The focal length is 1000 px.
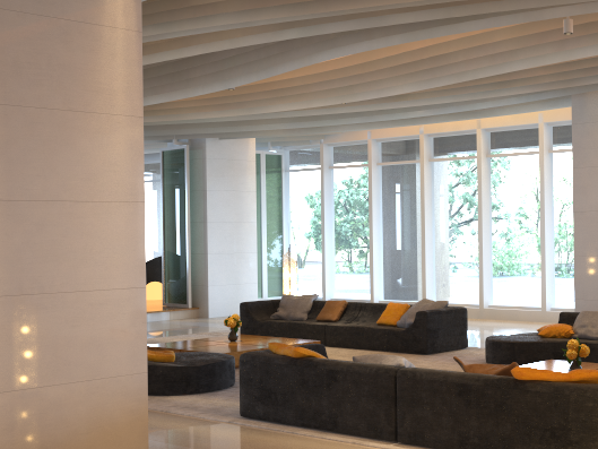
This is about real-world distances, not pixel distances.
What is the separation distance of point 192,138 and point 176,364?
396 inches

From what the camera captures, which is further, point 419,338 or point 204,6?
point 419,338

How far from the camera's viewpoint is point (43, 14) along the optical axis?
7096mm

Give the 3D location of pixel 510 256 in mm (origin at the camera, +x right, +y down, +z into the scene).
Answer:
(3828, 576, 17915)

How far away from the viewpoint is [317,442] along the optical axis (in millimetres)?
7840

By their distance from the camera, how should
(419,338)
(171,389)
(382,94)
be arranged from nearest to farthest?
(171,389), (419,338), (382,94)

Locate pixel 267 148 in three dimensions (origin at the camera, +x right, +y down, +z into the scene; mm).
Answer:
(-675, -1670, 22459)

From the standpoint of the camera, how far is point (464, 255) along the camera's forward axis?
18705mm

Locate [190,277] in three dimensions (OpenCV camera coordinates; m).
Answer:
(-2.09, 1.04, 20.12)

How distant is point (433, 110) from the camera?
16032 millimetres

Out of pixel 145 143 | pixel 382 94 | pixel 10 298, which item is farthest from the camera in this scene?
pixel 145 143

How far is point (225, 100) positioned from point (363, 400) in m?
8.86

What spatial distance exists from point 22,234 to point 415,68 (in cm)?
692

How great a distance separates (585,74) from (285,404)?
6.47 metres

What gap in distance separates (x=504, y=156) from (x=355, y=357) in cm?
1058

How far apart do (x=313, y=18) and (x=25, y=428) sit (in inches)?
181

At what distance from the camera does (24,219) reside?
697 cm

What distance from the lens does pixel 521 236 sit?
1774cm

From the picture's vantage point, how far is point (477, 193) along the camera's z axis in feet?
59.7

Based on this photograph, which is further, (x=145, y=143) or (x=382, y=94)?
(x=145, y=143)

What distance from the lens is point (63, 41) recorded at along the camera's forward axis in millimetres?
7193

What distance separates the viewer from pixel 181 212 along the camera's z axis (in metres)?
20.3

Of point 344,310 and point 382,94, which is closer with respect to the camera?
point 382,94
